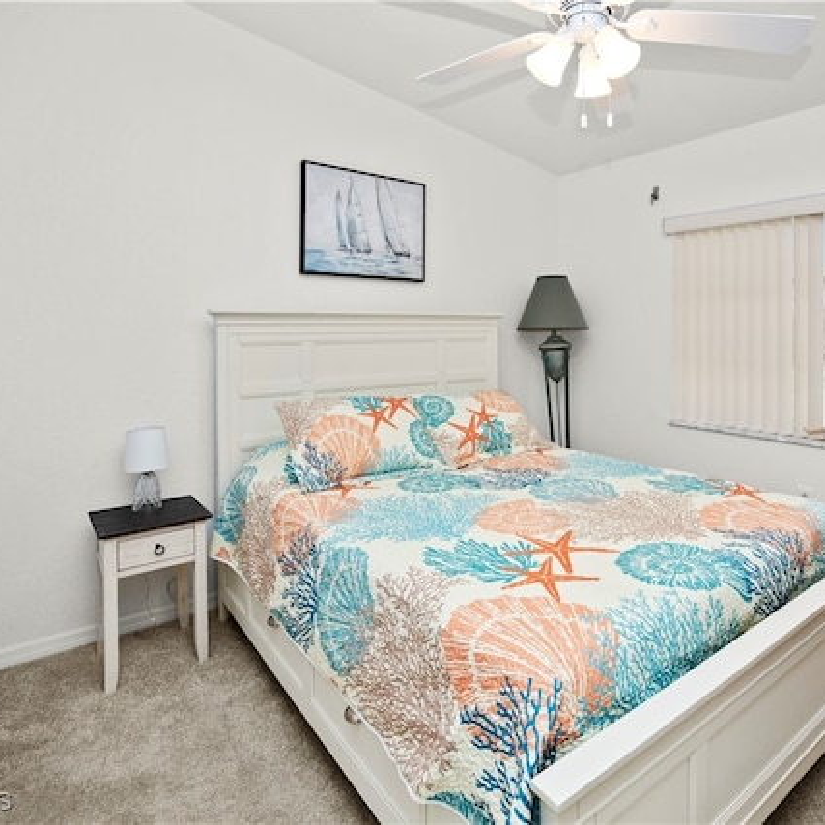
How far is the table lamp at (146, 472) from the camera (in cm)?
256.2
